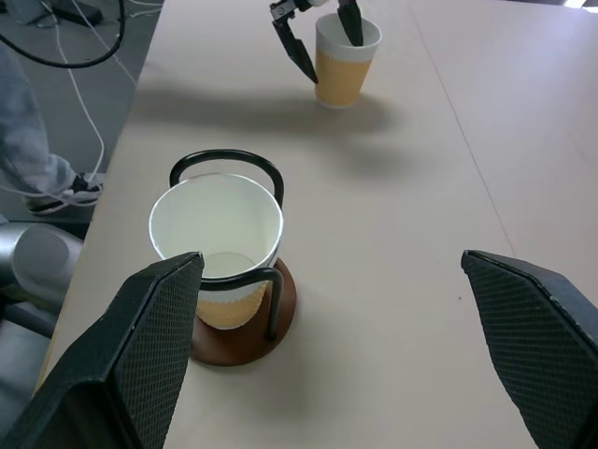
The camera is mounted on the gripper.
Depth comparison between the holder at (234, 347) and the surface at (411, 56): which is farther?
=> the surface at (411, 56)
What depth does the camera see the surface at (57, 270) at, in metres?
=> approx. 0.426 metres
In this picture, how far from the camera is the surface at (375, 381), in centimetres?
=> approx. 28.6 centimetres
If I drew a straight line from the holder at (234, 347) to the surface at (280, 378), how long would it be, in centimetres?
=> approx. 4.3 centimetres
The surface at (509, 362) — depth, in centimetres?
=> approx. 8.2 centimetres
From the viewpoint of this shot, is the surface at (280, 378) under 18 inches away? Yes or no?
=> yes
